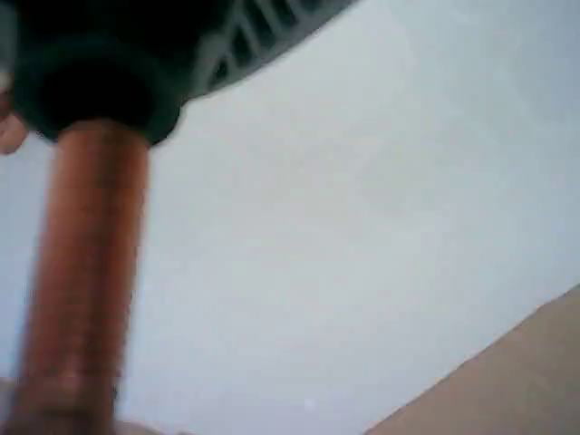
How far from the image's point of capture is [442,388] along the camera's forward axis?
8.55 inches

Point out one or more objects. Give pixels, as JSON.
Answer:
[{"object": "tube", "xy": [86, 273]}]

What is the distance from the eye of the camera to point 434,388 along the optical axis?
0.716 ft

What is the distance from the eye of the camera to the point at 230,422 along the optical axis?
22.9 centimetres
